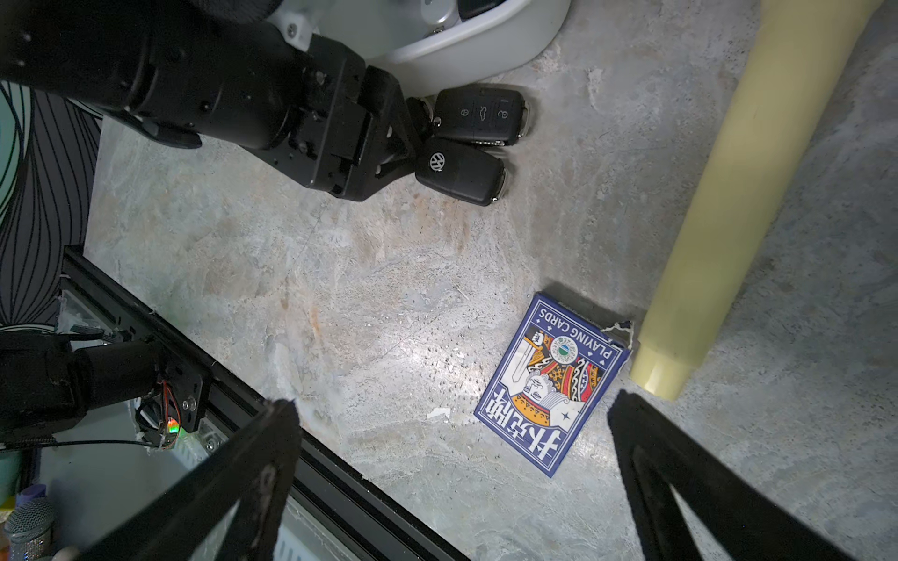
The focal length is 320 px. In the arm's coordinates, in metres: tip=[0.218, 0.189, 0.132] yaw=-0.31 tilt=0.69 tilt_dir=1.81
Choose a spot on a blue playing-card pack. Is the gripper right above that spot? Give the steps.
Blue playing-card pack: pixel (562, 361)
Going straight down, the gripper lands at: (524, 386)
Error right in the image ≈ 0.023 m
Error up in the image ≈ 0.016 m
Image right, in the arm's axes = (cos(yaw), sin(yaw)) = (cos(-0.31), sin(-0.31)) = (0.952, -0.305)
Image up, in the arm's axes = (-sin(yaw), cos(yaw)) = (0.305, 0.952)
Move = error right × image right + error up × image up = 0.023 × (0.952, -0.305) + 0.016 × (0.305, 0.952) = (0.027, 0.008) m
New position = tip + move = (0.218, 0.189) + (0.027, 0.008) = (0.245, 0.197) m
Distance to move = √(0.027² + 0.008²) = 0.028 m
Lined up (within 0.02 m)? 0.028 ≥ 0.02, so no
